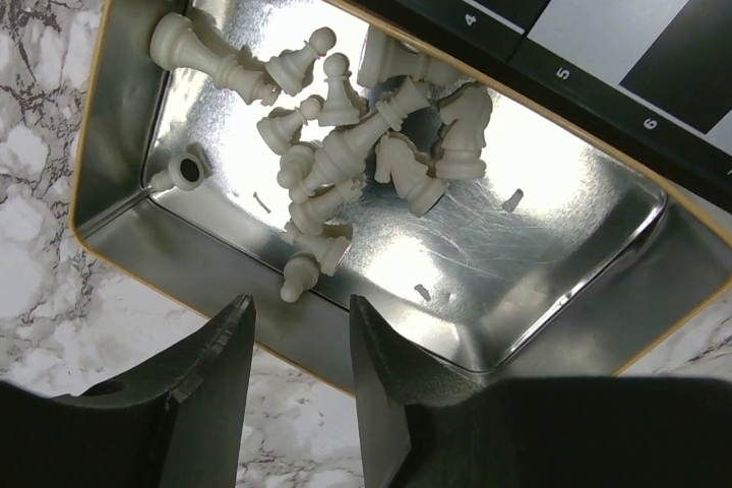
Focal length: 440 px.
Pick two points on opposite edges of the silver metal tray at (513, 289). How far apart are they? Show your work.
Physical size ≈ 19.5 cm
Edges: (82, 147), (688, 312)
Apparent size = √((688 − 82)² + (312 − 147)²) = 628 px
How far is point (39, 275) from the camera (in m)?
0.249
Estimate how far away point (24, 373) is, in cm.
29.8
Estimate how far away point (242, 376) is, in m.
0.121
